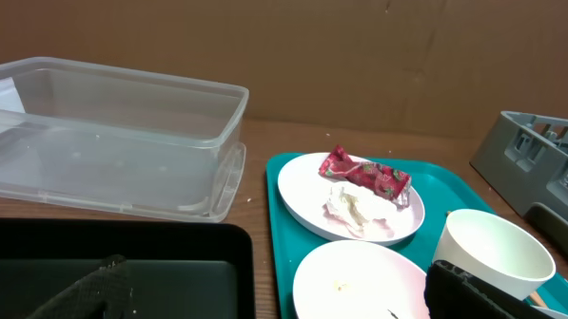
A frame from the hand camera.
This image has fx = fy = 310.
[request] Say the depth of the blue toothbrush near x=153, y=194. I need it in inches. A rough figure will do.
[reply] I can't tell, because I don't see any blue toothbrush.
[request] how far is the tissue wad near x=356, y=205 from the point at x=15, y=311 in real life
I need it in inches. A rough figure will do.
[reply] 12 inches.
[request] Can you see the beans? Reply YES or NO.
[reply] NO.
